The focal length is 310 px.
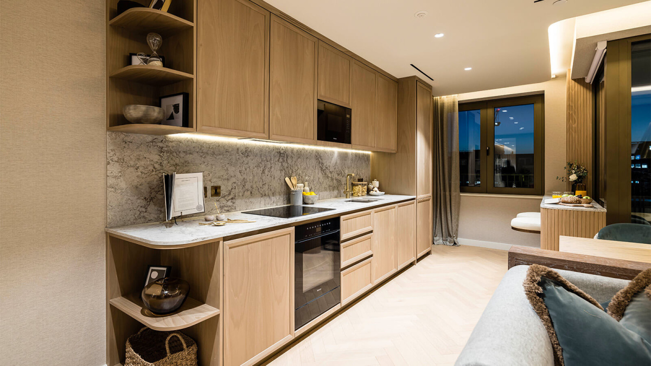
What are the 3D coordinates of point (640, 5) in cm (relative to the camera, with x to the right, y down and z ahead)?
(260, -147, 259)

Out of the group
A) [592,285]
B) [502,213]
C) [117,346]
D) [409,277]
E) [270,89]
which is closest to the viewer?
[592,285]

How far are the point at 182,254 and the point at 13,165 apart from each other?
923mm

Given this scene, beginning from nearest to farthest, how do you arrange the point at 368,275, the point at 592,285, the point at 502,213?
the point at 592,285 → the point at 368,275 → the point at 502,213

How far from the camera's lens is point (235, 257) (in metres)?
1.80

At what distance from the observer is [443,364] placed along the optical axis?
205 centimetres

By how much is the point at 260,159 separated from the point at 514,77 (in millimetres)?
3436

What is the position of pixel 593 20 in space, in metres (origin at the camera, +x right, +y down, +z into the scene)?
(2.35, -1.42, 2.76)

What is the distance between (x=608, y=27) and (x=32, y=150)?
4202mm

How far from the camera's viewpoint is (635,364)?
0.80 meters

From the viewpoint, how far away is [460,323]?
2.59 meters

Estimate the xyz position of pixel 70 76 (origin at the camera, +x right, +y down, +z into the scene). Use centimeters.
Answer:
(-142, -59, 174)

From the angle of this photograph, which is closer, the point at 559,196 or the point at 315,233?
the point at 315,233

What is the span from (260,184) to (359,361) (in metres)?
1.56

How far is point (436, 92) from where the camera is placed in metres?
4.80

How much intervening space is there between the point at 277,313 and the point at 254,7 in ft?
6.98

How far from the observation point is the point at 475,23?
2.57 metres

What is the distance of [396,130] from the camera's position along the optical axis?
4.29 meters

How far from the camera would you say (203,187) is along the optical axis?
84.2 inches

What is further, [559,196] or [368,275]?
[559,196]

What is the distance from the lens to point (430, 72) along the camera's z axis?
387cm

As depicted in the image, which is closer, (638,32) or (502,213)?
(638,32)

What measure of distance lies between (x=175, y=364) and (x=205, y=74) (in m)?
1.67
